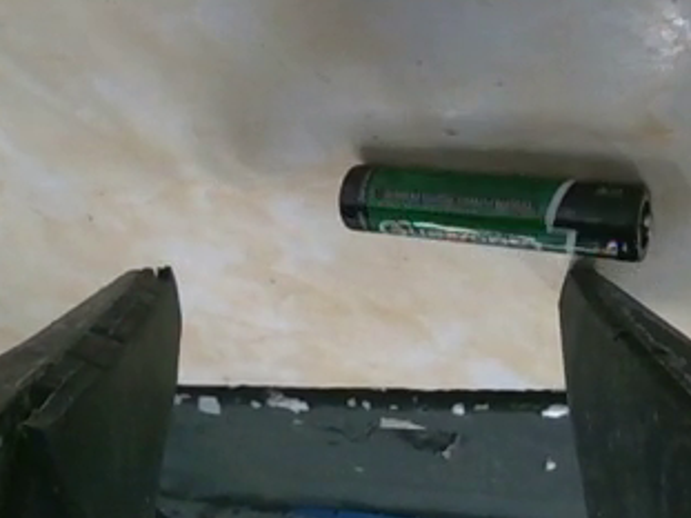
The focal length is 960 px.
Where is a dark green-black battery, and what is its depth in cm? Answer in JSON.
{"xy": [574, 216], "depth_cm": 12.5}
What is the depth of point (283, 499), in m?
0.295
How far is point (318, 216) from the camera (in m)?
0.161
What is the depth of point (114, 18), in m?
0.137
